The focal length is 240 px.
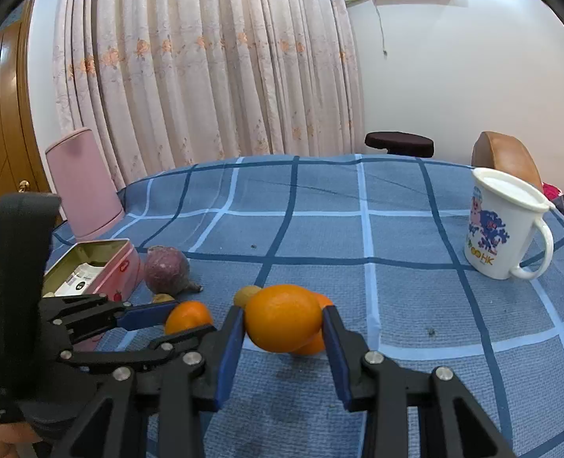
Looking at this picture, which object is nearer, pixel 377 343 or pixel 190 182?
pixel 377 343

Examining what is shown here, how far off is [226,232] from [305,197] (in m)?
0.13

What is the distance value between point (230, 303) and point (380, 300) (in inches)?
5.15

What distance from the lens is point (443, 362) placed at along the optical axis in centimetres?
12.3

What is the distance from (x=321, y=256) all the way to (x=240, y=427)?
179 millimetres

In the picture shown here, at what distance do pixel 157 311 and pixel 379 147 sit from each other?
6.579ft

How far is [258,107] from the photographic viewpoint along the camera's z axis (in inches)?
51.94

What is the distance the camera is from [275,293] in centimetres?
11.3

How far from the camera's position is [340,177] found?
0.35 m

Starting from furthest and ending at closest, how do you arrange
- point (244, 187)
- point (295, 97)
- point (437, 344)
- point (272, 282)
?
point (295, 97), point (244, 187), point (272, 282), point (437, 344)

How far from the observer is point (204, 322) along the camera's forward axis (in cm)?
16.0

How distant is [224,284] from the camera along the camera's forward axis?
0.23 m

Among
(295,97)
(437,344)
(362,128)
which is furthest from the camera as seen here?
(362,128)

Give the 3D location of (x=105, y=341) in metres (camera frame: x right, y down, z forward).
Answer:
(-0.174, 0.105, 0.169)

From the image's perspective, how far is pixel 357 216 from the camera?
0.31m

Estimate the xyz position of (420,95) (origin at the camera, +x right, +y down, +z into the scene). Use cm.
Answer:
(130.9, -132.1, 177.5)

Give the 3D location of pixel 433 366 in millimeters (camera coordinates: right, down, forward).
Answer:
(106, 92, 122)

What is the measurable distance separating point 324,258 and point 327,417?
0.518ft

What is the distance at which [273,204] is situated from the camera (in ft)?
1.18

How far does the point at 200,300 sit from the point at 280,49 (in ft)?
5.67

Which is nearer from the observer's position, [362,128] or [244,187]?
[244,187]

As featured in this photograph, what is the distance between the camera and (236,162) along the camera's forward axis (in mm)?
421

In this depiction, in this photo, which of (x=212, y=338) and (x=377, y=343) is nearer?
(x=212, y=338)
